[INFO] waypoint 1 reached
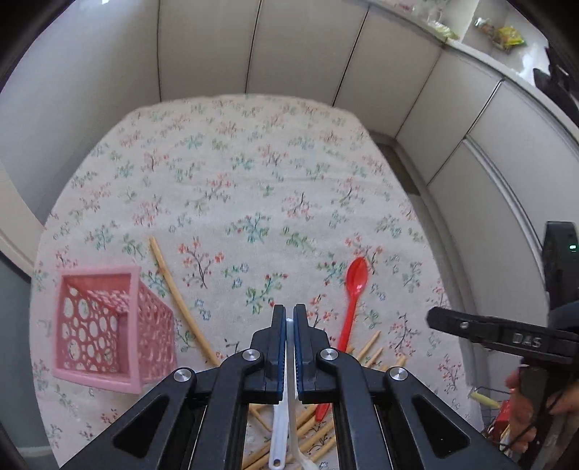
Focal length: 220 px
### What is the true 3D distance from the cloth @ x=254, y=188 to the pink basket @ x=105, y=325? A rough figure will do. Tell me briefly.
Close to 25 centimeters.

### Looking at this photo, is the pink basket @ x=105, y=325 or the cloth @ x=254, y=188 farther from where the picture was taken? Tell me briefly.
Farther: the cloth

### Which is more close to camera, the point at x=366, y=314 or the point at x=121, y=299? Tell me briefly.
It looks like the point at x=121, y=299 is nearer.

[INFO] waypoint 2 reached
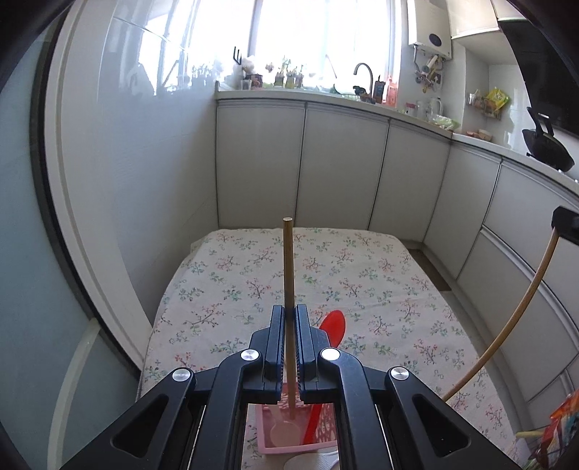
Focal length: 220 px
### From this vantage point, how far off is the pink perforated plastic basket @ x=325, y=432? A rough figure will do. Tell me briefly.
Its depth is about 18 centimeters.

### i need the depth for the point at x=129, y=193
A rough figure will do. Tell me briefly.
The camera is 38 centimeters from the point at x=129, y=193.

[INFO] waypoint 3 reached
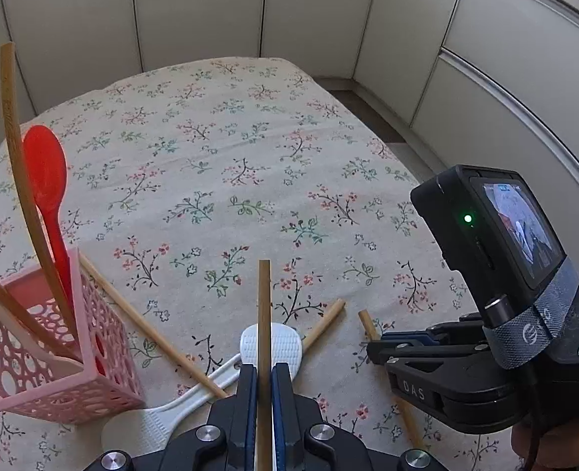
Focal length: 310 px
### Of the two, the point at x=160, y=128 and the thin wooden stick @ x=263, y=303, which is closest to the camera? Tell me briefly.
The closer one is the thin wooden stick @ x=263, y=303.

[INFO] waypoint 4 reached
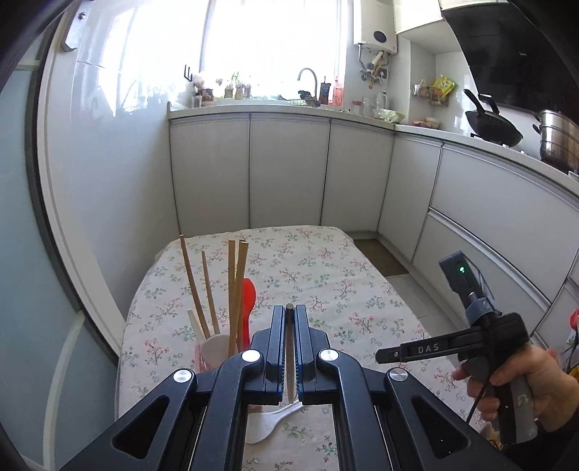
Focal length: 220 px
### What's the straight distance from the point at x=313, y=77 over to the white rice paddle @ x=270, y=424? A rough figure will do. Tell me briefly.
Roughly 169 centimeters in a straight line.

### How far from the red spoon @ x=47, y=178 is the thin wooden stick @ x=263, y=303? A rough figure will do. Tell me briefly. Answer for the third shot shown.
About 13 centimeters, straight-line.

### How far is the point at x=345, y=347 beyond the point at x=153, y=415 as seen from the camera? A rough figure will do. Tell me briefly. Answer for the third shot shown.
Roughly 6 centimeters.

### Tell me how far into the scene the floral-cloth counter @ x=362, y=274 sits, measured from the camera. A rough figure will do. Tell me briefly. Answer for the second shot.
Roughly 52 centimeters.

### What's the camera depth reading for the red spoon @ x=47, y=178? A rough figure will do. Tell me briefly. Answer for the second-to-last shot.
Its depth is about 12 centimeters.

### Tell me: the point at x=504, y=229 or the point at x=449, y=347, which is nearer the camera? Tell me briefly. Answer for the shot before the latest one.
That's the point at x=504, y=229.

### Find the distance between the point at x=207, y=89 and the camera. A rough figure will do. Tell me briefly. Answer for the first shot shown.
About 73 centimeters from the camera.

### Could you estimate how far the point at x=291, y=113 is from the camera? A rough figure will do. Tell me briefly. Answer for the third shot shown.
45 centimeters or so.

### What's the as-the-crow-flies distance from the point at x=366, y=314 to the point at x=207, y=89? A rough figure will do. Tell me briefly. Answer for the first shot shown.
~103 centimeters

